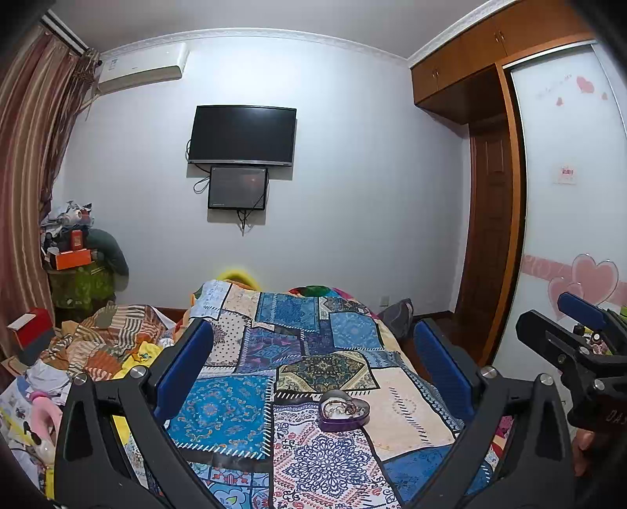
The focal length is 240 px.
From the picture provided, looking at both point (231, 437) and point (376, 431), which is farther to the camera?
point (376, 431)

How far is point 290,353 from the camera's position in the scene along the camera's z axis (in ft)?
2.13

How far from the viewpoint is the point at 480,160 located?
1.80 m

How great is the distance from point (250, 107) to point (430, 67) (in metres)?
1.55

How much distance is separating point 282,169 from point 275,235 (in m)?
0.48

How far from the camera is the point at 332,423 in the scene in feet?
1.14

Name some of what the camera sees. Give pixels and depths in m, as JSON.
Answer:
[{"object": "bed", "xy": [396, 403], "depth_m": 0.425}, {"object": "tin", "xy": [344, 409], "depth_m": 0.392}]

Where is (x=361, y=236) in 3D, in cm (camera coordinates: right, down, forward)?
(36.7, -12.8, 185.8)

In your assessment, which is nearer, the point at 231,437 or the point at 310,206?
the point at 231,437

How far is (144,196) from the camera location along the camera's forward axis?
4.670 feet

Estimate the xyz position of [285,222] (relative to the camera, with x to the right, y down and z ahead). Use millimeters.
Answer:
(-204, -215, 1704)

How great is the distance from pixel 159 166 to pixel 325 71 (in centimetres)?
149.2

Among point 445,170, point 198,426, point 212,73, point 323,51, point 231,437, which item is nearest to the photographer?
point 231,437

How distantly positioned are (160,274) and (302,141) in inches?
56.90

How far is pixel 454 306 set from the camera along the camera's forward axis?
2179 millimetres

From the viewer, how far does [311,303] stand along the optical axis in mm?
1041

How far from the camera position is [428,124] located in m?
1.84

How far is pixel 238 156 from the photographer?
1.48m
